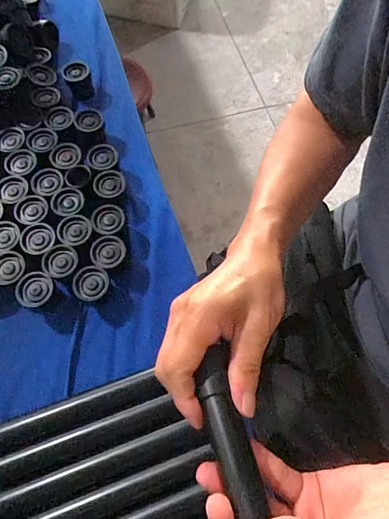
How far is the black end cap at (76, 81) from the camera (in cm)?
44.8
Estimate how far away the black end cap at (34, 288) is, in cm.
34.4
